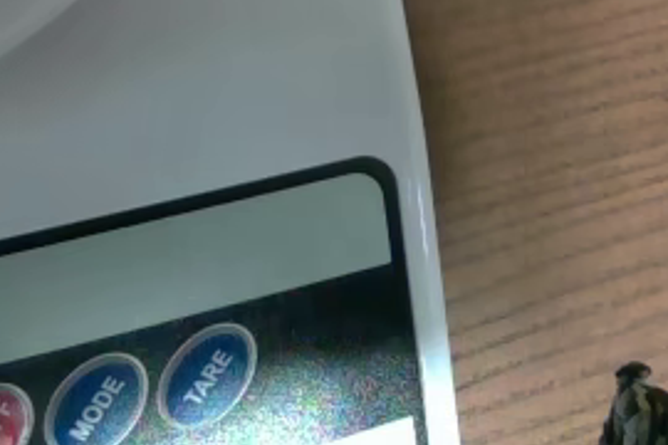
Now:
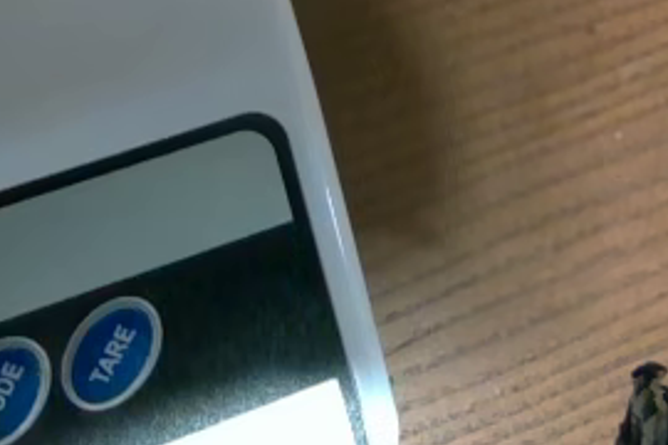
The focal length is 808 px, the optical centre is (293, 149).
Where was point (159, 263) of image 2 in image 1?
[263, 293]
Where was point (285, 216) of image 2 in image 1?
[385, 257]
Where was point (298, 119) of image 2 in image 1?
[405, 162]
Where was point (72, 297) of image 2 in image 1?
[178, 319]
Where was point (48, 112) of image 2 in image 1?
[178, 138]
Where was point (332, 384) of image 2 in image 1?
[407, 420]
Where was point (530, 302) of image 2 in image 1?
[585, 355]
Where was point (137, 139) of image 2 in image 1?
[257, 172]
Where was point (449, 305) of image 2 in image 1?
[508, 351]
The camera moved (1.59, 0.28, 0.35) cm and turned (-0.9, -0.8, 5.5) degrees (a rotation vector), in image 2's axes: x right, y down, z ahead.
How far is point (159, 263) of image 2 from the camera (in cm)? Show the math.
In image 1: (263, 293)
Lens distortion: small
With the camera's turn undone = (263, 293) rotated by (0.9, 0.8, -5.5) degrees = (288, 282)
Parallax in x = 288 − 159 = 129 px
Pixels from centre = 288 − 293 = -5 px
Depth = (focal length × move right − pixels from centre × move ahead) ÷ parallax = (808 × 1.59 − (-5) × 0.35) ÷ 129 = (1284.72 − (-1.75)) ÷ 129 = 1286.47 ÷ 129 = 10.0 cm
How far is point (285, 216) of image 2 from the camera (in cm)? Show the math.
In image 1: (385, 257)
Lens distortion: small
With the camera's turn undone = (385, 257) rotated by (0.9, 0.8, -5.5) degrees = (406, 234)
Parallax in x = 406 − 285 = 121 px
Pixels from centre = 406 − 293 = 113 px
Depth = (focal length × move right − pixels from centre × move ahead) ÷ parallax = (808 × 1.59 − 113 × 0.35) ÷ 121 = (1284.72 − 39.55) ÷ 121 = 1245.17 ÷ 121 = 10.3 cm
